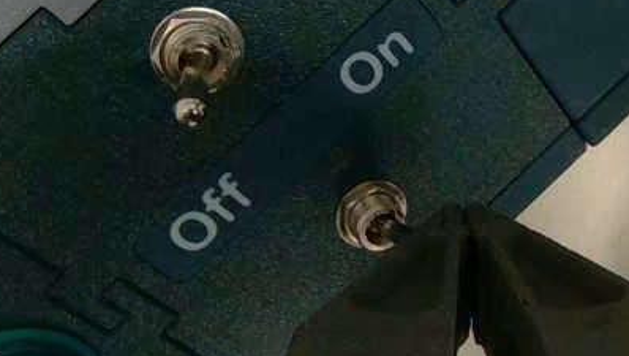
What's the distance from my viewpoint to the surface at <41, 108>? Around 13.1 cm.
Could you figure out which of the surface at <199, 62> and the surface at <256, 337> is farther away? The surface at <256, 337> is further away.
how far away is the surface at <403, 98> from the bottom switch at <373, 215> I get 2.7 cm.
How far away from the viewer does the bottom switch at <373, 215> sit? The bottom switch at <373, 215> sits about 15.5 cm away.
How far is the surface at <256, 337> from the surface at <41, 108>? approx 7.1 cm
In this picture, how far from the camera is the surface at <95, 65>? Looks like 13.0 cm.
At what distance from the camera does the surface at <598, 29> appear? 15.4 cm from the camera.
